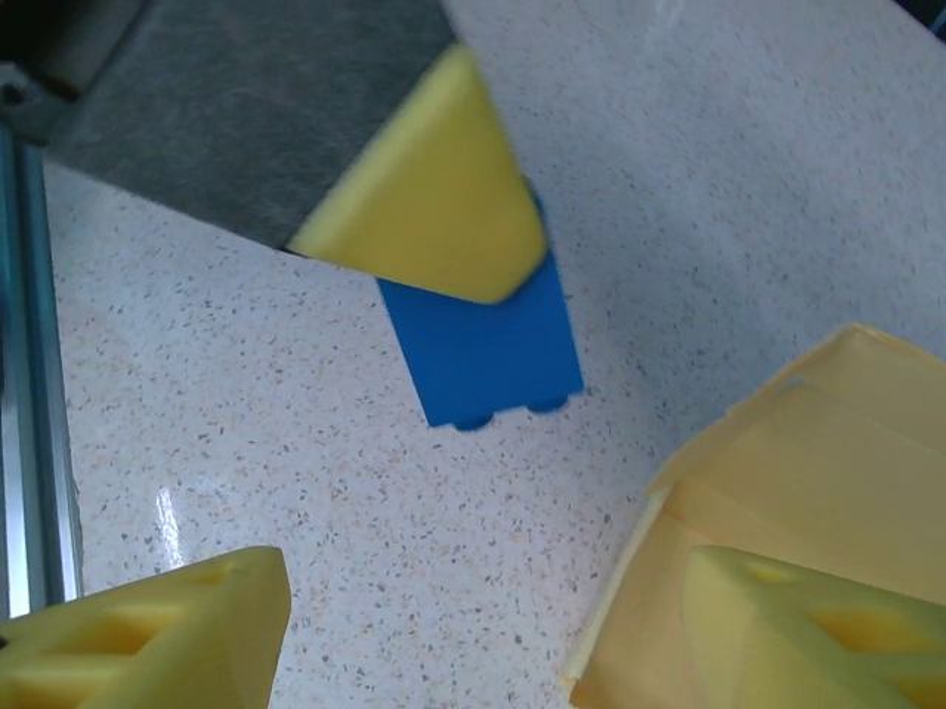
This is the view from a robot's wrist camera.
Poking the blue cube @ (482, 349) so it drifts away from the metal rail @ (21, 370): left or right side, as the camera sees it?
Answer: Left
Passing an item from the spot of the metal rail @ (21, 370) to the spot of the blue cube @ (482, 349), which image direction does it move: right or left?
Answer: Right
If the two were slid sideways, each keeping its distance from the camera, until they overlapped in the picture, which of the metal rail @ (21, 370) or the blue cube @ (482, 349) would be partly hidden?
Answer: The metal rail
Suppose a cable pulls the metal rail @ (21, 370) and the blue cube @ (482, 349) toward the lens at the same speed. Does the blue cube @ (482, 349) arrive first?
Answer: Yes
